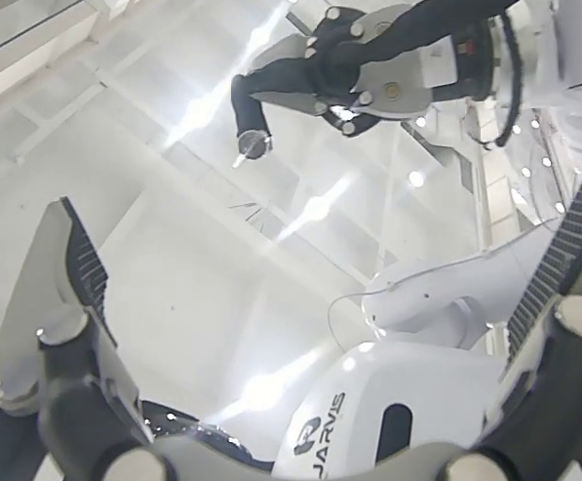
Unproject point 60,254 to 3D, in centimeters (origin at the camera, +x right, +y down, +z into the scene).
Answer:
(-4.9, 0.3, 10.0)

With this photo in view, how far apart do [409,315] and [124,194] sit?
11.950ft

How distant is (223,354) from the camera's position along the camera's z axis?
149.95 inches

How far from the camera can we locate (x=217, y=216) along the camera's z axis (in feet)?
13.66

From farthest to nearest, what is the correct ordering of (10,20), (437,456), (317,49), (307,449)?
(10,20) > (307,449) > (317,49) > (437,456)

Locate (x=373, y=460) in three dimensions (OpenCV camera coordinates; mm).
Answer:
(64, 165, 380)

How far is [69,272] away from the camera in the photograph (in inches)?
3.91

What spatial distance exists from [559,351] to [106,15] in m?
4.87

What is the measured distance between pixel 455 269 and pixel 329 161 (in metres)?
4.75

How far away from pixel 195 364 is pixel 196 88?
2621mm

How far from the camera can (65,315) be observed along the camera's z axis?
0.287 ft

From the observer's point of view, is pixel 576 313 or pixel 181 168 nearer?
pixel 576 313

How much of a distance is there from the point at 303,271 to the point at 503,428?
4333 mm

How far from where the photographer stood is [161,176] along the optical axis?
403.7cm

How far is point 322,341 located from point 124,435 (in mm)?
4305

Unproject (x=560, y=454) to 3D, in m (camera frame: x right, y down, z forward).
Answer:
(0.037, 0.029, 0.068)

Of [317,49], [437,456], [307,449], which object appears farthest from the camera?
[307,449]

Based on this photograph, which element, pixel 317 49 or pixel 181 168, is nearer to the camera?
pixel 317 49

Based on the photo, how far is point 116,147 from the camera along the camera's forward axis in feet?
12.88

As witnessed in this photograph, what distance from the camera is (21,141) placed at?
11.697 feet

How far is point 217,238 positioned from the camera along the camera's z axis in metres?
4.09

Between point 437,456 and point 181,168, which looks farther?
point 181,168

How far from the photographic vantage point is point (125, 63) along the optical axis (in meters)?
4.20
